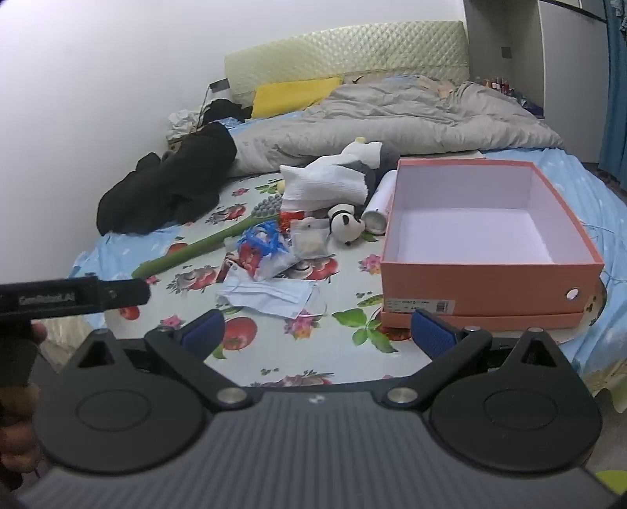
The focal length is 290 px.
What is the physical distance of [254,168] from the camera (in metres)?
0.968

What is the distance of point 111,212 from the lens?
843 millimetres

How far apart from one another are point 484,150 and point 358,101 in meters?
0.616

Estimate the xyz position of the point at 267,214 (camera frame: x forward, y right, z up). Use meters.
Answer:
(0.664, -0.119, 0.062)

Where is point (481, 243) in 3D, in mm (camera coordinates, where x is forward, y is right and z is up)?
(493, 312, -5)

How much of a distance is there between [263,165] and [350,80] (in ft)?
4.437

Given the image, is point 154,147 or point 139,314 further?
point 154,147

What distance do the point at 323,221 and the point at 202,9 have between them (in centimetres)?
226.9

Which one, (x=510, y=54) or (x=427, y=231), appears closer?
(x=427, y=231)

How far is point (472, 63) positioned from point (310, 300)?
86.12 inches

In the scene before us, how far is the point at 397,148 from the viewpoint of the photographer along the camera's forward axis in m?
0.849

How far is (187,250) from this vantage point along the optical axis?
0.640m

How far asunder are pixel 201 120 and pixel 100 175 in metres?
0.910

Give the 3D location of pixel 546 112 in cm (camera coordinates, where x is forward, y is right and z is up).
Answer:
(138.7, 157.4, 88.6)

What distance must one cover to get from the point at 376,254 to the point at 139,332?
0.470 m

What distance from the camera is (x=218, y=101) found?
1954 mm

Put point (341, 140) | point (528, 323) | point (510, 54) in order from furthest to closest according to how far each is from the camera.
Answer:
point (510, 54) > point (341, 140) > point (528, 323)

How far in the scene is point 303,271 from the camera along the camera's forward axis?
54.3cm

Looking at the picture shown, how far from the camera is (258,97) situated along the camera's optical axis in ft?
6.163

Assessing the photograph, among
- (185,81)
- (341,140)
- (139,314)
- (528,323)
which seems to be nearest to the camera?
(528,323)

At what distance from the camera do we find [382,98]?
1132 mm

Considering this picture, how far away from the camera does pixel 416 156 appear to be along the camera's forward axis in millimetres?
856

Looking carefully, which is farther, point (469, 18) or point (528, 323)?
point (469, 18)
